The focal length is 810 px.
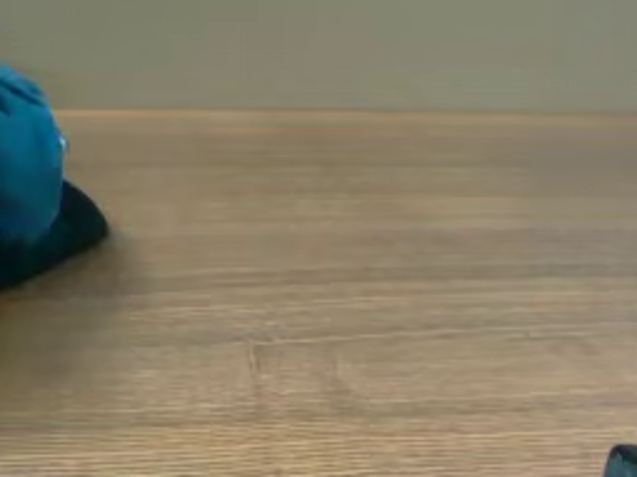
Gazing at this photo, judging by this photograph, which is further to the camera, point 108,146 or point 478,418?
point 108,146

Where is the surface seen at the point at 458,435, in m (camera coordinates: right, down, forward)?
(0.058, 0.083, 0.359)

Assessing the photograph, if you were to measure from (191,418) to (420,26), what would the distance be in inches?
15.28

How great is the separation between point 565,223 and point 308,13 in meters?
0.232

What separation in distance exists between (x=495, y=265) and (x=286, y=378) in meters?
0.163

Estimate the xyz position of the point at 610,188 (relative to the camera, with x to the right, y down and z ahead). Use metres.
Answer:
(0.198, -0.035, 0.585)

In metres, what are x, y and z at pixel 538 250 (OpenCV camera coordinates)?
(0.128, 0.007, 0.502)

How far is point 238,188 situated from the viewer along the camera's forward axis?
0.518 metres

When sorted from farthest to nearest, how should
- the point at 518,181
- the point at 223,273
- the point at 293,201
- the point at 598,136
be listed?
the point at 598,136
the point at 518,181
the point at 293,201
the point at 223,273

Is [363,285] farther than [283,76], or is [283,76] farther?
[283,76]

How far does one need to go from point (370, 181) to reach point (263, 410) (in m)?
0.235

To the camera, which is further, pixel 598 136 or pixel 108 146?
pixel 598 136

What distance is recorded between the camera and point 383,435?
1.161ft

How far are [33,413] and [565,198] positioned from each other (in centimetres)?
38.0

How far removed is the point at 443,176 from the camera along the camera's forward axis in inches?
22.37

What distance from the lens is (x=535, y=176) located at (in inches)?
23.06

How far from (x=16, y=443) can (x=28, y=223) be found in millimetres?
94

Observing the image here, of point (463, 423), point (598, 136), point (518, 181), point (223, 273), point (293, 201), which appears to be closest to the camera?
point (463, 423)

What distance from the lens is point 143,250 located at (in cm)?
44.6

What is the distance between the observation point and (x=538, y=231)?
520 millimetres

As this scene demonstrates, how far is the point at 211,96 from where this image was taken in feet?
2.019

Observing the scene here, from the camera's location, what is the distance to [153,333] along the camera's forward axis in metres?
0.387

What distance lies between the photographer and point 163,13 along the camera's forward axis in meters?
0.571
